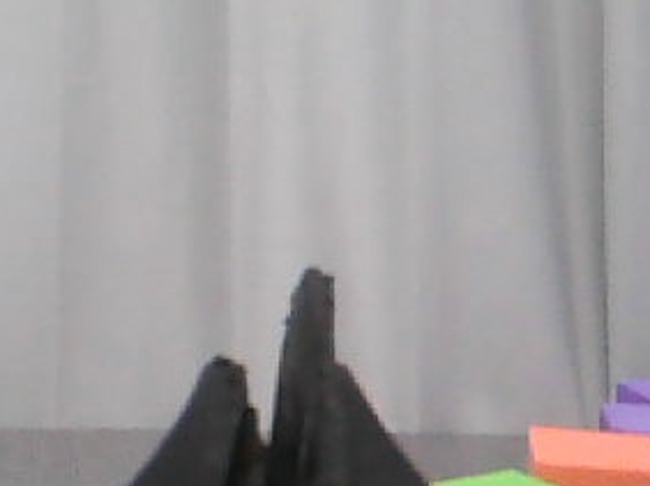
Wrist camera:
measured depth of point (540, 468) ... 520 millimetres.
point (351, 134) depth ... 784 millimetres.
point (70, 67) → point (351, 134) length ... 200 millimetres.
